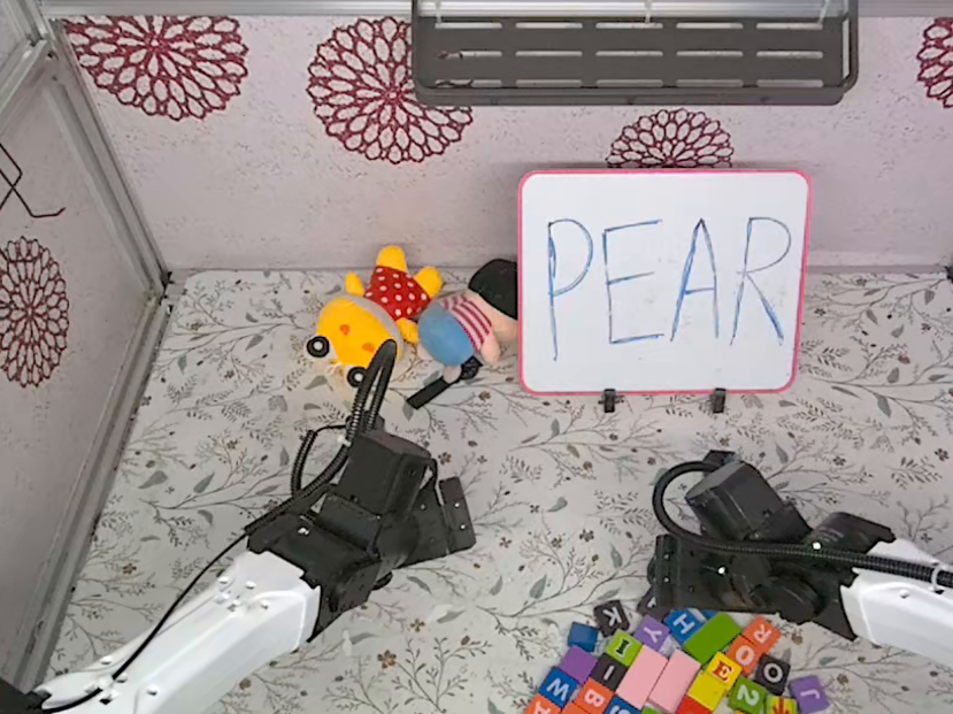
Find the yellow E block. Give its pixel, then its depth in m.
(711, 686), 0.847 m
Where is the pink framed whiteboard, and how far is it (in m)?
(630, 281), 1.034 m
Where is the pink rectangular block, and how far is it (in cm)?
(656, 680), 85.8 cm
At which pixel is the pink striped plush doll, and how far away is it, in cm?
(479, 321), 108.8 cm
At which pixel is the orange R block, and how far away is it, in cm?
(760, 636), 88.7 cm
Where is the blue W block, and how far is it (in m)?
(558, 686), 0.857 m
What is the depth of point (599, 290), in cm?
103.8
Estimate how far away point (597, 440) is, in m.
1.061
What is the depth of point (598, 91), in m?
0.952
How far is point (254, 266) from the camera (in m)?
1.261
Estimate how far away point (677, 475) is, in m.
0.780
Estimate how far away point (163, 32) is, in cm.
99.7
